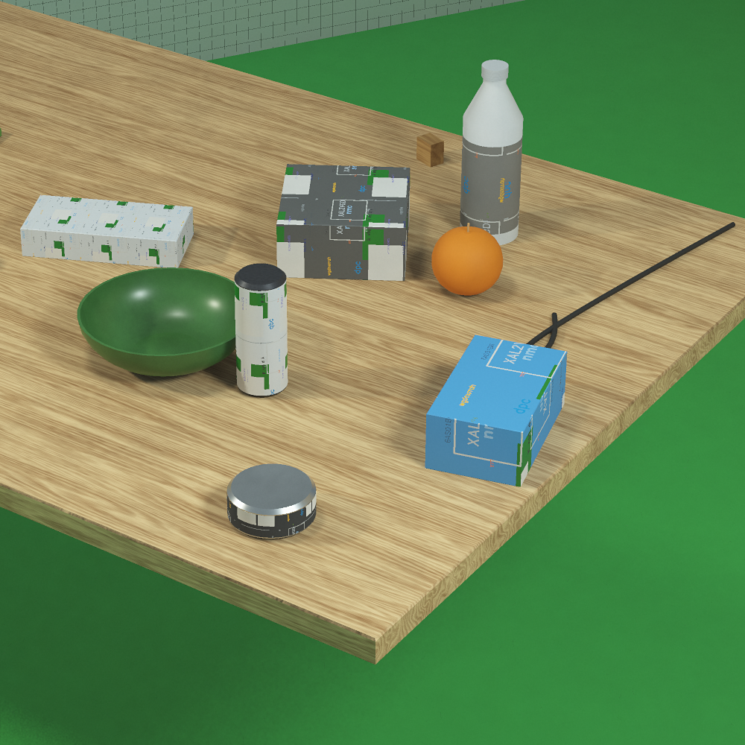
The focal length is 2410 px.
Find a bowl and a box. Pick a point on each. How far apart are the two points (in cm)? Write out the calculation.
Bowl: pixel (161, 320), depth ≈ 261.0 cm
Box: pixel (343, 222), depth ≈ 267.8 cm
Gap in the image plane ≈ 22.6 cm
Depth gap = 267.8 - 261.0 = 6.8 cm
Distance = √(gap in the image plane² + depth gap²) = √(22.6² + 6.8²) = 23.6 cm
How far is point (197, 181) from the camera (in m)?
2.912
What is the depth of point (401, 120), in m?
3.062
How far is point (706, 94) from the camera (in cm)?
520.7
